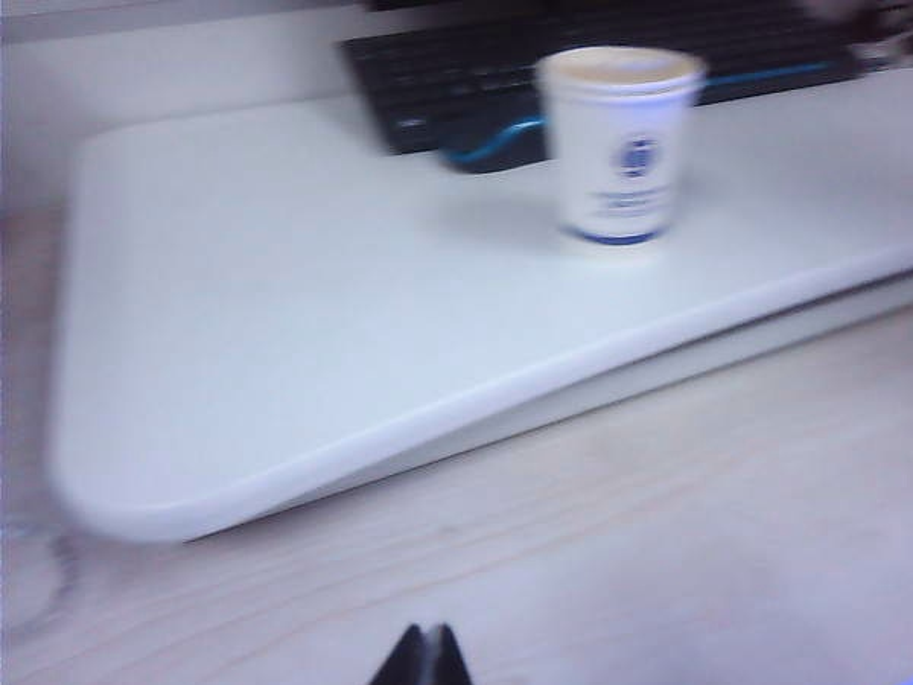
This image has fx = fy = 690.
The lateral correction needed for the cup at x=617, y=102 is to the right.
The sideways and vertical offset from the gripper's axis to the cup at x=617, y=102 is 57 millimetres right and 34 millimetres up.
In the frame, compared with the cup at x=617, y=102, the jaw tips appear lower.
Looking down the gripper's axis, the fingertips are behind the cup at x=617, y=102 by 252 millimetres.
